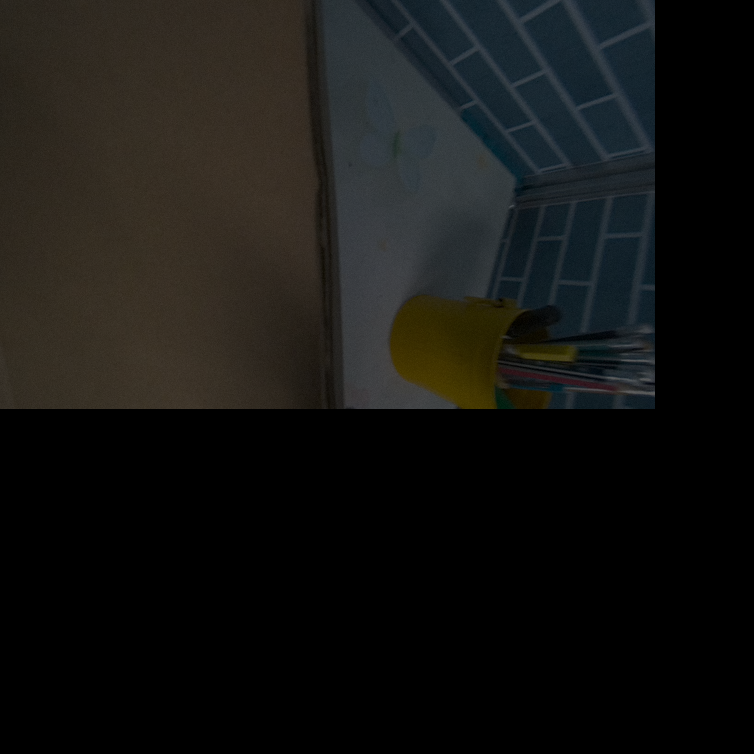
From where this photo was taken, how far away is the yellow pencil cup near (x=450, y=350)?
~26.2 centimeters

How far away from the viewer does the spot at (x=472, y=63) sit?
~39.0 centimeters

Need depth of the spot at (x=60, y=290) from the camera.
~14.4 centimeters

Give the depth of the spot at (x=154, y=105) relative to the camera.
~11.8 centimeters

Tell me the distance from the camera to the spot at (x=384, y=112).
~35.3 centimeters

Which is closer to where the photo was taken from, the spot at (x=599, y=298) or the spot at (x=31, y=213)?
The spot at (x=31, y=213)

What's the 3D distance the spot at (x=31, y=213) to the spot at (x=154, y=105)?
~8.2 centimeters

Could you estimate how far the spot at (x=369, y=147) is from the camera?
~33.8 centimeters

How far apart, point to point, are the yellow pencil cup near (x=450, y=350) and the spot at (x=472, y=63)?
~30.7 centimeters

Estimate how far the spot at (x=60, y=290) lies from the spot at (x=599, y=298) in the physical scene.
~51.2 centimeters

